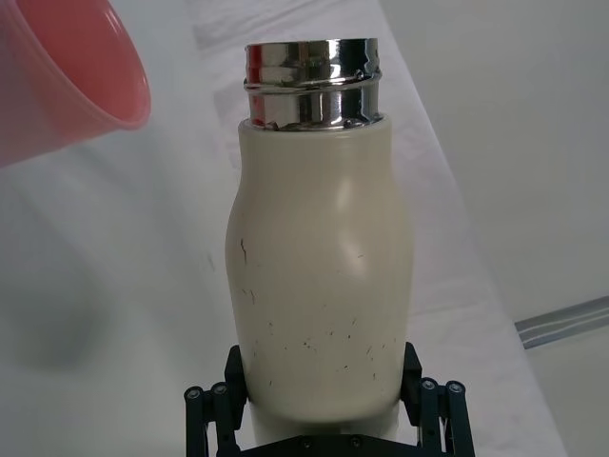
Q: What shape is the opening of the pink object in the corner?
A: The opening is round, and looks like an oval from this angle.
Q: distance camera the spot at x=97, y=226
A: About 22.5 cm.
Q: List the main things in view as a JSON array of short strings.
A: ["cream bottle with a shiny metal neck", "pink cup-like container", "black gripper", "white surface"]
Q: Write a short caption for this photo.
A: Gripper holding a scuffed cream bottle
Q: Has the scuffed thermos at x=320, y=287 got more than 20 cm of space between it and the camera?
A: No.
